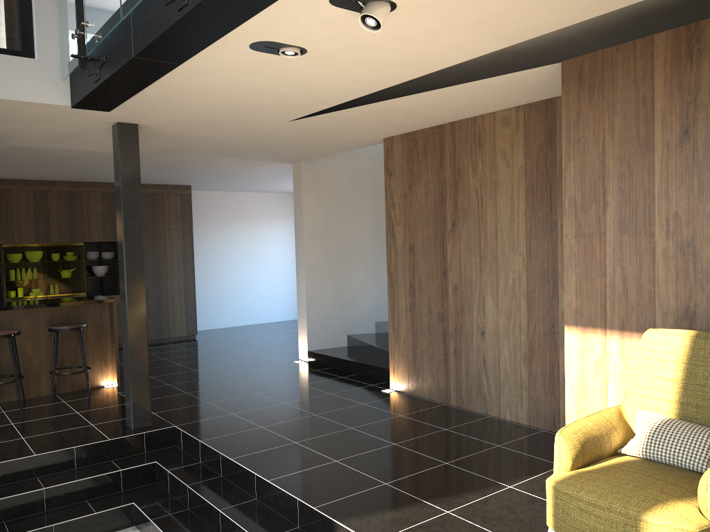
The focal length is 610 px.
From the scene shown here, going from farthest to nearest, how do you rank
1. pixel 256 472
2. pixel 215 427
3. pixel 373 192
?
pixel 373 192 → pixel 215 427 → pixel 256 472

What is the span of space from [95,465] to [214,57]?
11.4 feet

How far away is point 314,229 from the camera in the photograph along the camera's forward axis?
832 cm

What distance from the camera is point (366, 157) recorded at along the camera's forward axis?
857 centimetres

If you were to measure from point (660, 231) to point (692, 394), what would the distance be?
36.5 inches

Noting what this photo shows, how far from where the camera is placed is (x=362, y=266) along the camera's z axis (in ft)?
28.3

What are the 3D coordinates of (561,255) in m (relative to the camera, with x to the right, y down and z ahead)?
(1.63, -0.15, 4.86)

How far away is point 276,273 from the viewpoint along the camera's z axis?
1287cm

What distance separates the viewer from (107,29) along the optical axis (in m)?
3.65

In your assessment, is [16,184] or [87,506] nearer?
[87,506]

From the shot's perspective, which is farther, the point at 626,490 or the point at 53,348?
the point at 53,348

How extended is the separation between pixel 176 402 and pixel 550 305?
3.86m

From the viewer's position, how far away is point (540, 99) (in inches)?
193

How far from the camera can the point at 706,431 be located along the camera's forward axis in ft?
9.36

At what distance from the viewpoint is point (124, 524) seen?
15.4ft

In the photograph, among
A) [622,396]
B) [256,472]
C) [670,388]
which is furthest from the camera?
[256,472]

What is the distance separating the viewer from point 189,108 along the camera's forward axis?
4.86 meters

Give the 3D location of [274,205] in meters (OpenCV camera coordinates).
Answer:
(-1.67, -1.44, 12.80)

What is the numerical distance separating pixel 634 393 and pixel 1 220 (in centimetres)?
895

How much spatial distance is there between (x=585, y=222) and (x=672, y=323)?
79 cm

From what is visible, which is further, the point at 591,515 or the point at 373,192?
the point at 373,192

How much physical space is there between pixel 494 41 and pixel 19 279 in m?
8.69

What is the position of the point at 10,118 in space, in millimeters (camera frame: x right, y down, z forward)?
(-2810, -1277, 5018)
